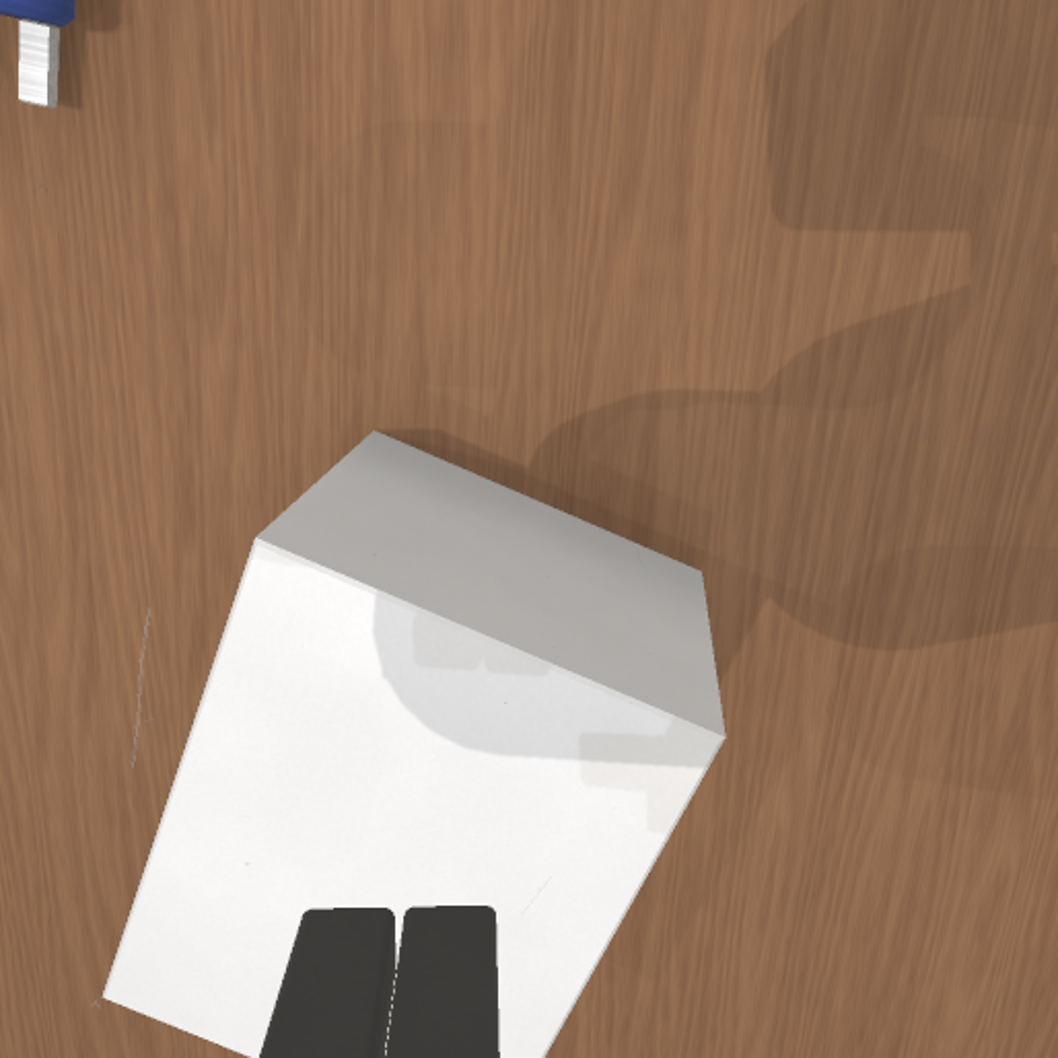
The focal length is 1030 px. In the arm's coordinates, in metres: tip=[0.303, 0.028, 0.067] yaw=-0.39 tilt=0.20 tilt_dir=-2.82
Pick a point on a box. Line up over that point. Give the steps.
Box: pixel (425, 746)
Where the gripper would land: (476, 705)
Gap right in the image: about -0.010 m
Gap up in the image: about -0.008 m
Image right, in the arm's axes = (cos(yaw), sin(yaw)) = (cos(-0.39), sin(-0.39)) = (0.925, -0.380)
Image up, in the arm's axes = (-sin(yaw), cos(yaw)) = (0.380, 0.925)
Move = gap right * image right + gap up * image up = -0.010 * (0.925, -0.380) + (-0.008) * (0.380, 0.925) = (-0.012, -0.004) m
Target = tip + move = (0.303, 0.028) + (-0.012, -0.004) = (0.291, 0.024) m
Length of the move = sqrt((-0.012)^2 + (-0.004)^2) = 0.013 m
Lined up before moving (within 0.02 m)? 0.013 < 0.02, so yes
